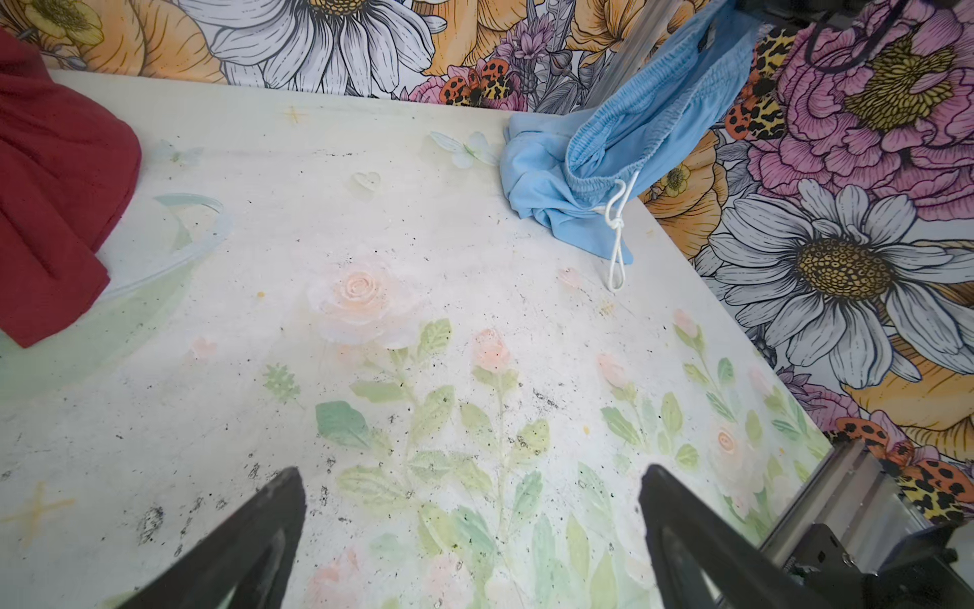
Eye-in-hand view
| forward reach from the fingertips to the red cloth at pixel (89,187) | 24.4 cm |
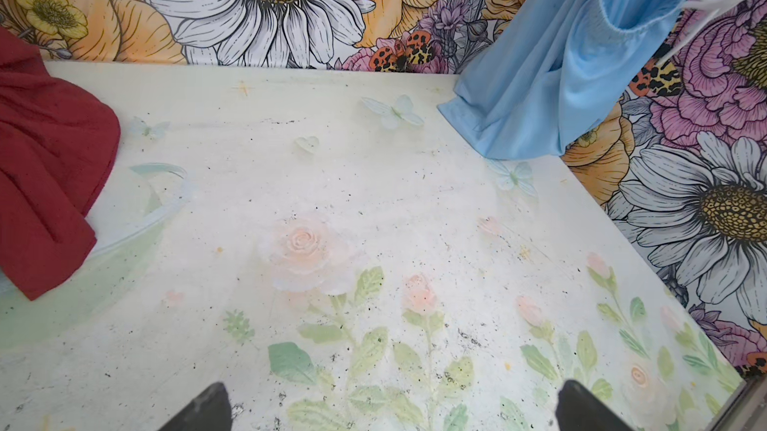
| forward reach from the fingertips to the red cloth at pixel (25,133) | 25.9 cm |
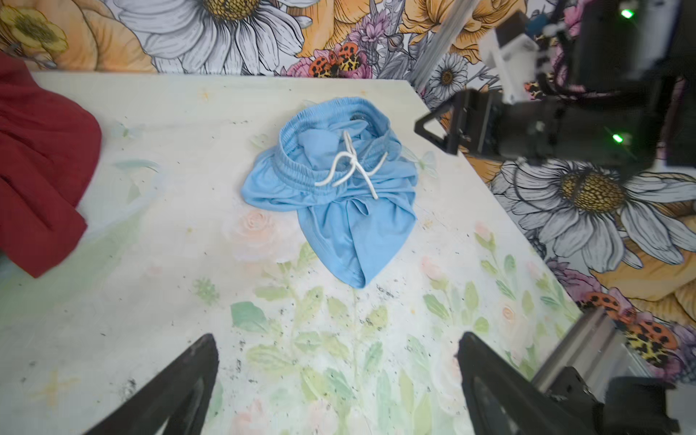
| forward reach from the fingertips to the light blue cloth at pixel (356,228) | 29.9 cm |
